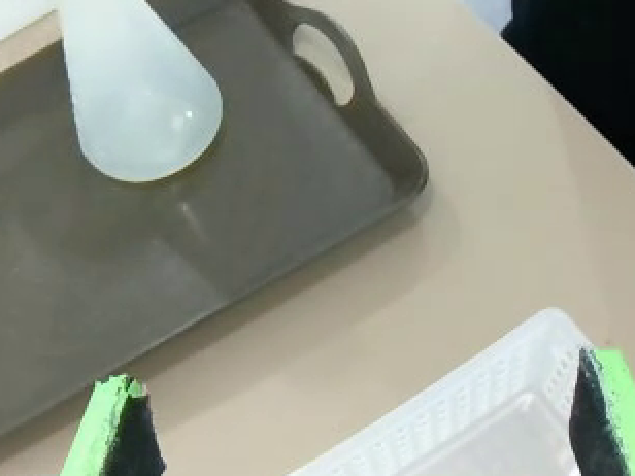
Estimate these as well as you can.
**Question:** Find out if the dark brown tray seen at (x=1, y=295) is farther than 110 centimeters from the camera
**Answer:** Nope.

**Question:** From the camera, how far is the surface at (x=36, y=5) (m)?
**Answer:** 0.605 meters.

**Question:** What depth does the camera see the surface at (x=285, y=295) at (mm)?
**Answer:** 453 millimeters.

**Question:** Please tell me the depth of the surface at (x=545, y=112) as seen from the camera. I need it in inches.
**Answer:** 19.5 inches.

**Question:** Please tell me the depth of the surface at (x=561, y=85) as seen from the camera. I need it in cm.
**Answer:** 59.0 centimeters.

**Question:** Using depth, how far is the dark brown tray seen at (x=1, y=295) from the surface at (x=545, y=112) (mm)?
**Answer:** 394 millimeters.

